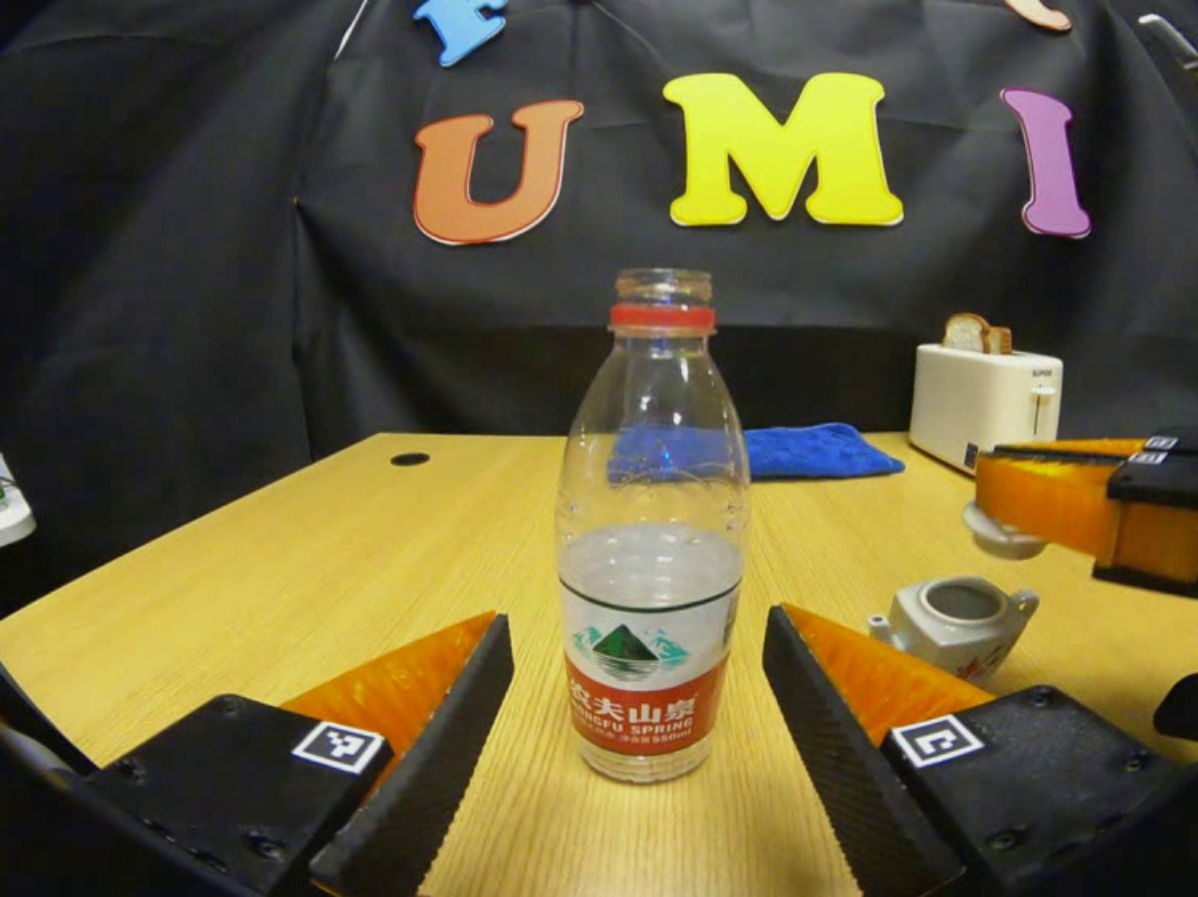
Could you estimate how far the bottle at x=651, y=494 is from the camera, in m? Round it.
0.13 metres
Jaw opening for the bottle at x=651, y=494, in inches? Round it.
2 inches
